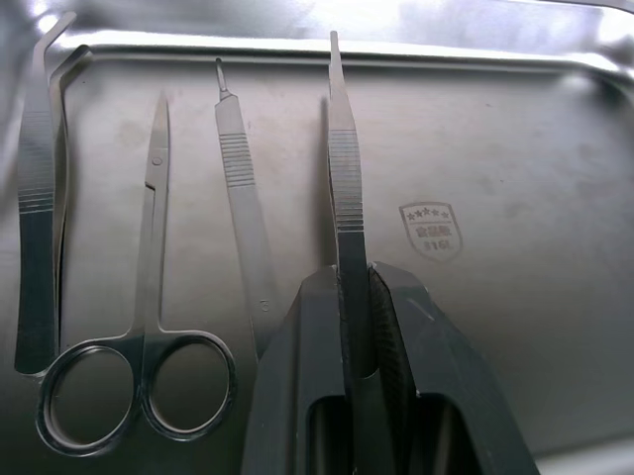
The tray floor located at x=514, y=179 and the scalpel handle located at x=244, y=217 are 10 cm apart.
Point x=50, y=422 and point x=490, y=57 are 20 cm apart.
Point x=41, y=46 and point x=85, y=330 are 10 cm apart.
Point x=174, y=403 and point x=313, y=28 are 14 cm apart.
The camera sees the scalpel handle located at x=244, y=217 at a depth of 12 cm.
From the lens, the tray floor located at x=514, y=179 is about 15 cm away.
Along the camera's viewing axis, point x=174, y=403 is 9 cm out.
